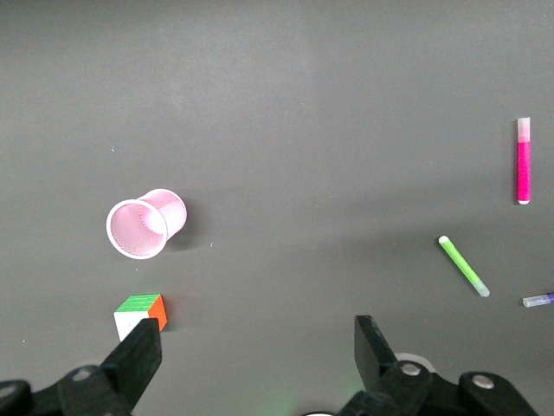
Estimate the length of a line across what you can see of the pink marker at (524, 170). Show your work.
Real span ~ 13.0 cm
Edge pixels: (524, 118), (524, 204)
Span in the image = 204 - 118 = 86 px
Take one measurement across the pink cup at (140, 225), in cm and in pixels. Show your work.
Real span ~ 12.4 cm
Edge pixels: (117, 249), (173, 192)
Span in the image = sqrt((173 - 117)**2 + (249 - 192)**2) = 80 px
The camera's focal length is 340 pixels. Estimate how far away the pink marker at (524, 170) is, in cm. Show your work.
Distance from the camera = focal length * real span / span in the image = 340 * 13.0 / 86 = 51.4 cm
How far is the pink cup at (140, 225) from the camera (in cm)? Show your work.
Distance from the camera = focal length * real span / span in the image = 340 * 12.4 / 80 = 52.7 cm
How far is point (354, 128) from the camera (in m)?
0.516
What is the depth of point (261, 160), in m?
0.539
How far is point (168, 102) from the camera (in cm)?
52.6
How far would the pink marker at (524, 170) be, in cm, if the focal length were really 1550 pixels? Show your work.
Distance from the camera = focal length * real span / span in the image = 1550 * 13.0 / 86 = 234.3 cm
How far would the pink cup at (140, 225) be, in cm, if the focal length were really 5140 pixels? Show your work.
Distance from the camera = focal length * real span / span in the image = 5140 * 12.4 / 80 = 796.7 cm
